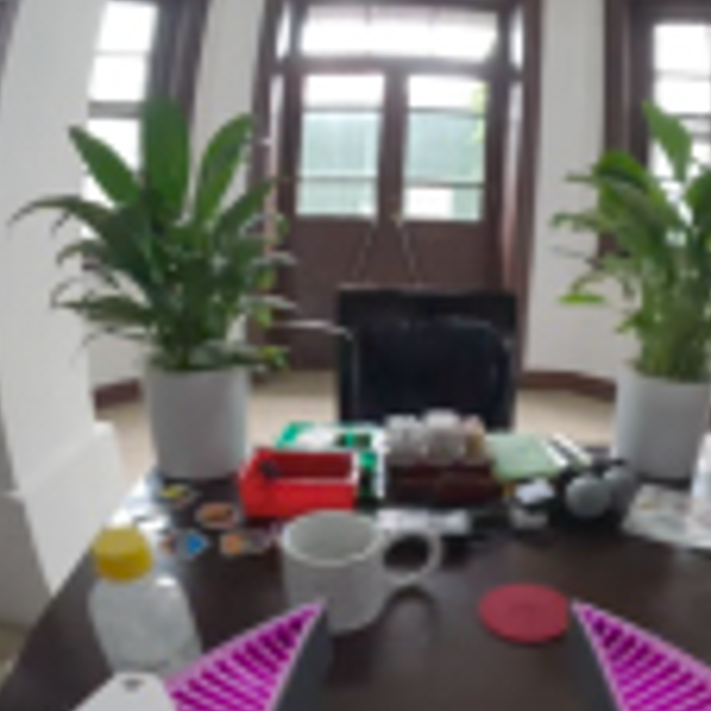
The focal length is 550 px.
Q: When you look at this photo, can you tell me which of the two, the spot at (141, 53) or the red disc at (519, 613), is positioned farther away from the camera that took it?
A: the spot at (141, 53)
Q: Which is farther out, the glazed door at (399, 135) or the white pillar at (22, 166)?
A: the glazed door
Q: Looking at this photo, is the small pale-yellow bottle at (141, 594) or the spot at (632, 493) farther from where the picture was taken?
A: the spot at (632, 493)
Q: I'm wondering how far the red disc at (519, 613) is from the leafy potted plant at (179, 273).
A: 0.52 m
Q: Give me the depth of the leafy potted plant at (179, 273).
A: 0.62 m
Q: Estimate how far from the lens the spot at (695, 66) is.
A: 2.74 m
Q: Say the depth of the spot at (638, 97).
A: 3.04 m
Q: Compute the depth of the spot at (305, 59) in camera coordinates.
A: 3.52 m
